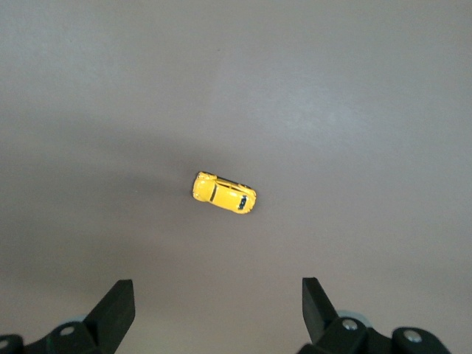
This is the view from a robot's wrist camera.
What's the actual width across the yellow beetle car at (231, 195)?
4.4cm
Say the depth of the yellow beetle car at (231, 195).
45.9cm
